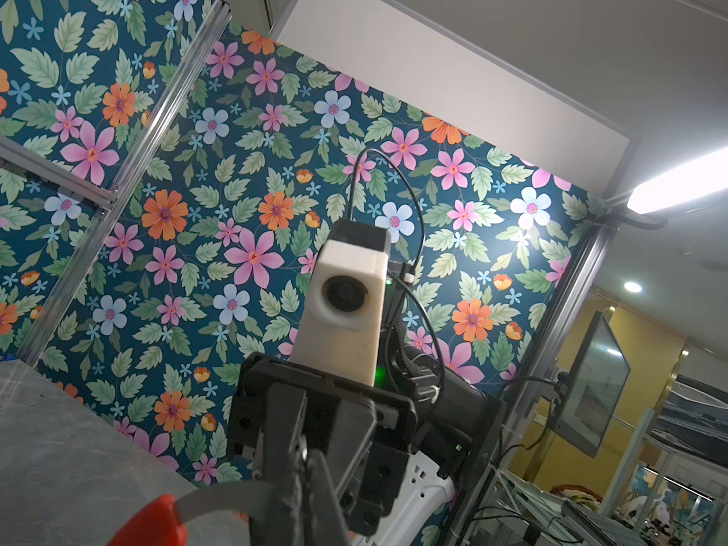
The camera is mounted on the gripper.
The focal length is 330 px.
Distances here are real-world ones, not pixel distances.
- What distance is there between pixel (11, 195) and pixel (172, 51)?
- approximately 45.7 cm
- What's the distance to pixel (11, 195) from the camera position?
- approximately 51.1 cm
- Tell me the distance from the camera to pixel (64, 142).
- approximately 56.5 cm
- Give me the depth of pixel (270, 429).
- approximately 14.6 cm
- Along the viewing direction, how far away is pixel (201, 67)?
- approximately 79.8 cm
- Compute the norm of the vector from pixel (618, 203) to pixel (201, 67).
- approximately 97.6 cm
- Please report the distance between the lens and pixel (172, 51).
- approximately 72.8 cm
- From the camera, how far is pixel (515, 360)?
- approximately 78.4 cm
